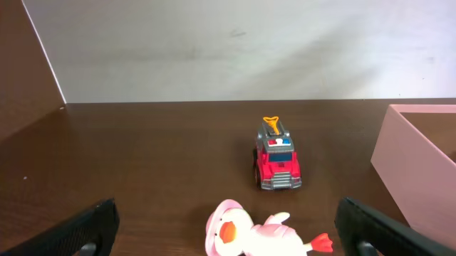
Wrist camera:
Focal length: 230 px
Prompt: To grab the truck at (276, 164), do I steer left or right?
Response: right

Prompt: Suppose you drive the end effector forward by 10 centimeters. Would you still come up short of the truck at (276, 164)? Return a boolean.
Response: True

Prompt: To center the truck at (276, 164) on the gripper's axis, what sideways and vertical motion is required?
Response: Right by 6.7 centimeters / down by 11.7 centimeters

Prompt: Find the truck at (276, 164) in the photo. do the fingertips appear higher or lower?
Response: Lower

